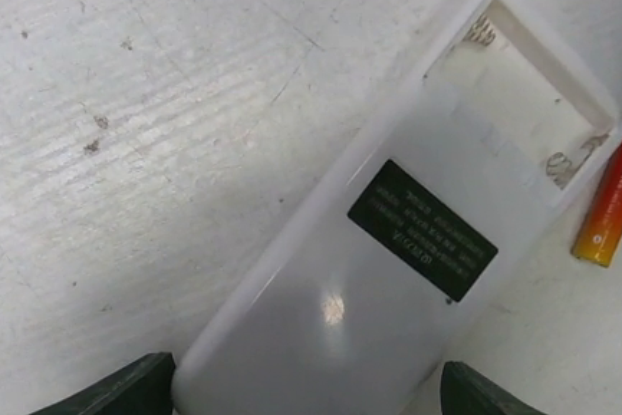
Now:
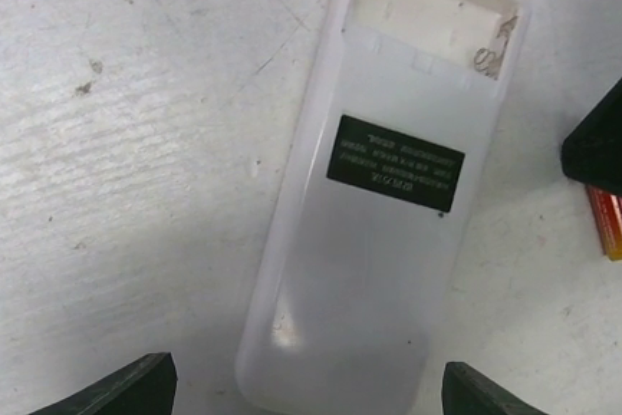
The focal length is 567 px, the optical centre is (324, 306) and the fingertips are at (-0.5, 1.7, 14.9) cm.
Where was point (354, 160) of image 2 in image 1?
[382, 209]
